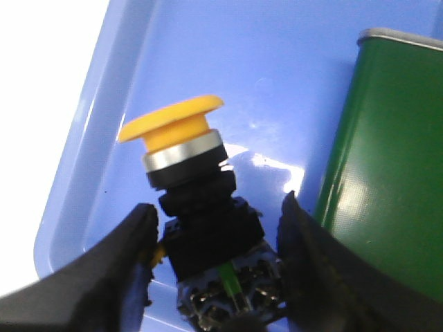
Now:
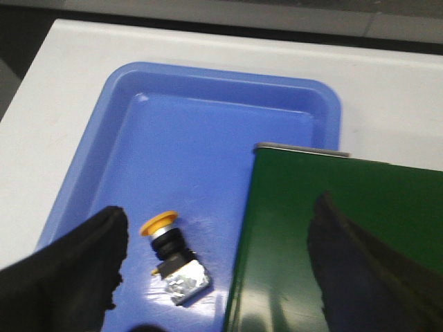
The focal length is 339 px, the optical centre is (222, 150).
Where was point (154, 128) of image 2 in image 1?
out of view
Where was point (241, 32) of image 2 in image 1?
out of view
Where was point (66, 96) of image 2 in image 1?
out of view
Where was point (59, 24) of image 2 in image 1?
out of view
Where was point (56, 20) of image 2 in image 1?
out of view
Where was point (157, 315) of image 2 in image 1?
hidden
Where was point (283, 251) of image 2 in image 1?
[387, 194]
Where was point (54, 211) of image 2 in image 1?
[85, 103]
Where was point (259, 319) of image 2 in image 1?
hidden
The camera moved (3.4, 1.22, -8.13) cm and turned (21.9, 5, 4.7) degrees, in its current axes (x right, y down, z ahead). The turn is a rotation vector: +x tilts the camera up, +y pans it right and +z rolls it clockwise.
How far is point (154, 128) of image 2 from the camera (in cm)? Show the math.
In image 1: out of view, so can't triangulate
Depth ≈ 38.6 cm
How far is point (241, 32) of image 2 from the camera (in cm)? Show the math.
In image 1: out of view, so can't triangulate
Depth ≈ 44.2 cm
